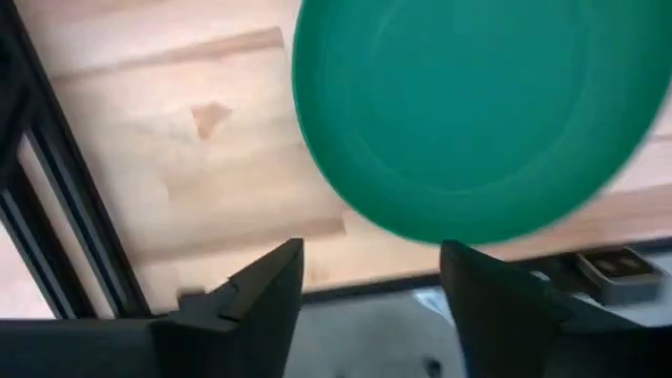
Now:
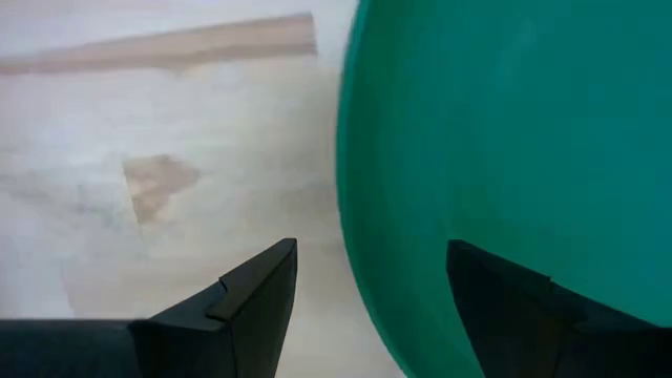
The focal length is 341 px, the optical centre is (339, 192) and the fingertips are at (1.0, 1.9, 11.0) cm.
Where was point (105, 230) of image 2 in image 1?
[183, 146]
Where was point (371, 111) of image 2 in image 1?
[309, 73]
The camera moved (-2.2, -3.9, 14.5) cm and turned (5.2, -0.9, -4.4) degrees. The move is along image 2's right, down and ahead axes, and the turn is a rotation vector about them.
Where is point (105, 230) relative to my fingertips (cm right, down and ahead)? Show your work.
In image 1: (183, 146)
Lens distortion: small
Without the rotation = (183, 146) rotated by (-5.2, 0.9, 4.4) degrees = (194, 166)
Disparity in x = 194 - 105 = 89 px
Pixels from centre = 194 - 339 = -145 px
Depth = (focal length * move right - pixels from centre * move ahead) / disparity = (341 * (-2.2) - (-145) * 14.5) / 89 = (-750.2 - (-2102.5)) / 89 = 1352.3 / 89 = 15.2 cm
Right of the camera ≈ -10.6 cm
Down from the camera ≈ 1.7 cm
From the fingertips = (right, down, depth) - fingertips = (-10.6, 1.7, 15.2) - (1.0, 1.9, 11.0) = (-11.6, -0.2, 4.2) cm
If I closed now, would that point be between the fingertips? no
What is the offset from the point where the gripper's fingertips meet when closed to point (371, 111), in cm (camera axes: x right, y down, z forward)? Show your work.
In image 1: (309, 73)
Lens distortion: small
Without the rotation = (309, 73) rotated by (-5.2, 0.9, 4.4) degrees = (323, 105)
Disparity in x = 323 - 371 = -48 px
Pixels from centre = 323 - 339 = -16 px
Depth = (focal length * move right - pixels from centre * move ahead) / disparity = (341 * (-2.2) - (-16) * 14.5) / (-48) = (-750.2 - (-232)) / (-48) = -518.2 / (-48) = 10.8 cm
Right of the camera = (x - centre x) * depth / focal length = (371 - 339) * 10.8 / 341 = 1.0 cm
Down from the camera = (y - centre y) * depth / focal length = (111 - 192) * 10.8 / 341 = -2.6 cm
From the fingertips = (right, down, depth) - fingertips = (1.0, -2.6, 10.8) - (1.0, 1.9, 11.0) = (0.0, -4.5, -0.2) cm
If I closed now, would that point be between the fingertips? no
